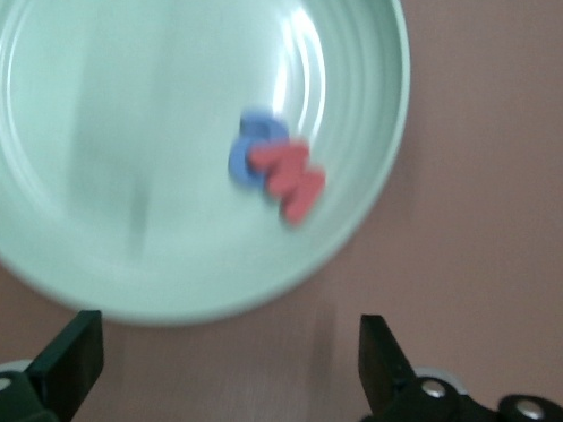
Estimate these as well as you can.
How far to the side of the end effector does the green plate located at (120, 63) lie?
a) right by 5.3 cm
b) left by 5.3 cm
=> b)
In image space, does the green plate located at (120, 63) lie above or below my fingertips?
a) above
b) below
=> a)
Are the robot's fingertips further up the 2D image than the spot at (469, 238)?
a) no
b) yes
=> a)
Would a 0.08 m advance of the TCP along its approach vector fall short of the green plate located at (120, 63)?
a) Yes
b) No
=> b)
